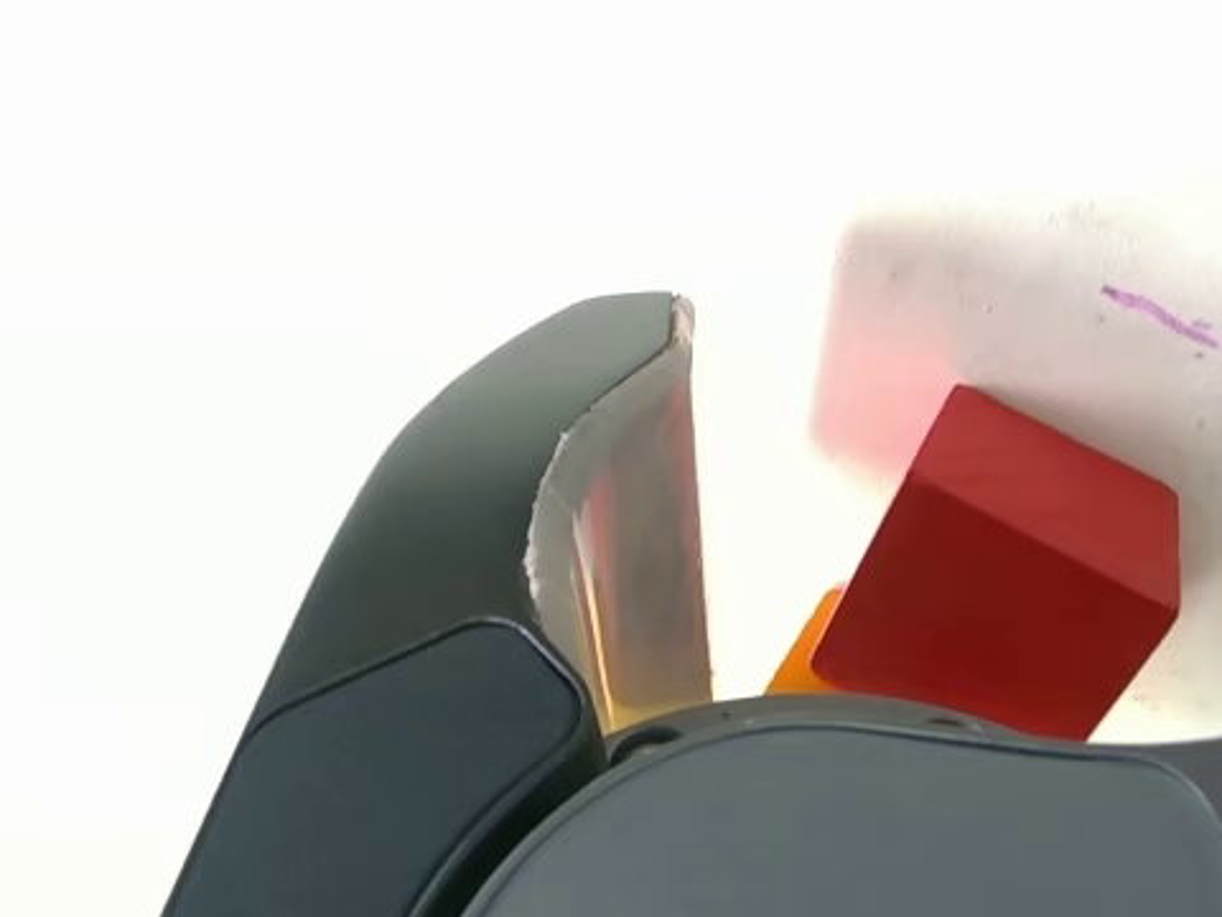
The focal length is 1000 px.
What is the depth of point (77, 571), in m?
0.318
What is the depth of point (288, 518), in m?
0.264
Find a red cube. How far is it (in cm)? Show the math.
Position in the image: (1011, 592)
Edges: (881, 526), (1147, 659)
Size in pixels = √((1147 − 881)² + (659 − 526)²) = 297 px
Physical size ≈ 3.9 cm
Depth = focal length × physical size / size in pixels = 1000 × 3.9 / 297 = 13.1 cm
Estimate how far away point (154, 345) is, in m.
0.265
